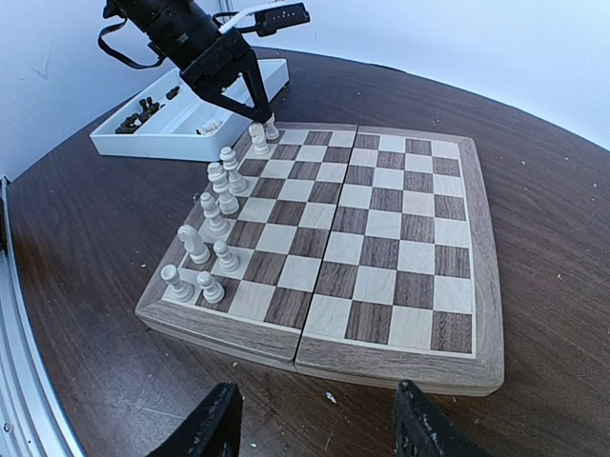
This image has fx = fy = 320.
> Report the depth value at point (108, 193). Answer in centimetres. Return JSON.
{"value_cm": 39.5}
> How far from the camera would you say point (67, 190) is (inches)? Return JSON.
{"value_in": 16.5}
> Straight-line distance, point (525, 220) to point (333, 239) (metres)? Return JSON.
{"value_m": 0.209}
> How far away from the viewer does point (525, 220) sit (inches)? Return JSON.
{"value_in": 11.3}
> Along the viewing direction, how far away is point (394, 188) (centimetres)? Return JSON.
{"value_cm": 30.0}
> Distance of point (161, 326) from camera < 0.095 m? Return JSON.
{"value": false}
